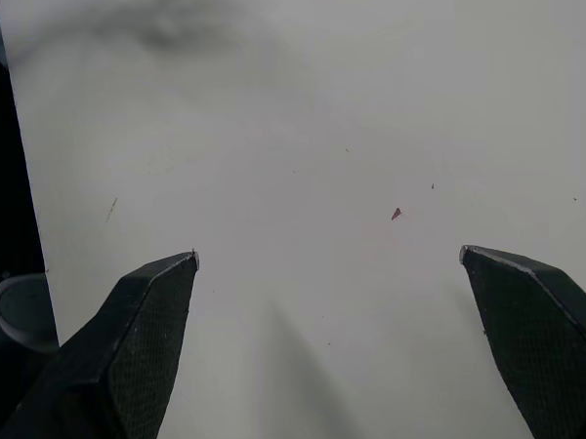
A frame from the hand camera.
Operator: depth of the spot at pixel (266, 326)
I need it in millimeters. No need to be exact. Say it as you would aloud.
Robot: One hundred forty-eight millimetres.
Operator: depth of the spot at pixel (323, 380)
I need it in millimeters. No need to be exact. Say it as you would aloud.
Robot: One hundred thirty-five millimetres.
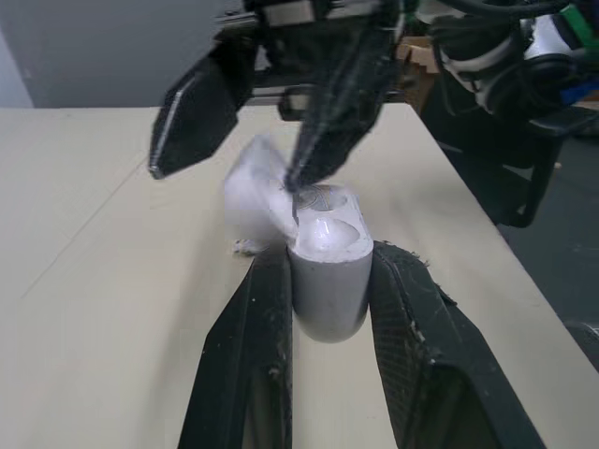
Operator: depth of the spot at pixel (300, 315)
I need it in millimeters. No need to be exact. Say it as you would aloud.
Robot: Ninety millimetres.
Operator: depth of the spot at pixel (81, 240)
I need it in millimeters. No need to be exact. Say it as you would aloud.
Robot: Three hundred thirty-four millimetres.
